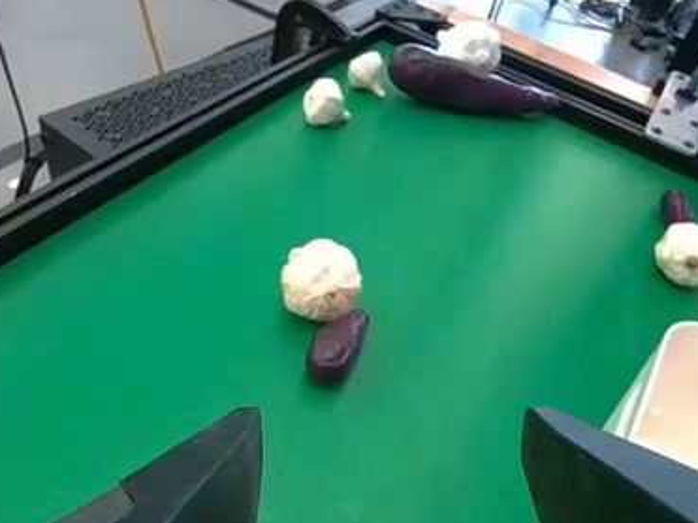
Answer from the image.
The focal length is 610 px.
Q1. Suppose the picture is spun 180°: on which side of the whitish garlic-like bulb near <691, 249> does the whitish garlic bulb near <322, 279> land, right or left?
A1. right

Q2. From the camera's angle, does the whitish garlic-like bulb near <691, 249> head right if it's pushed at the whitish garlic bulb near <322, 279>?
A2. no

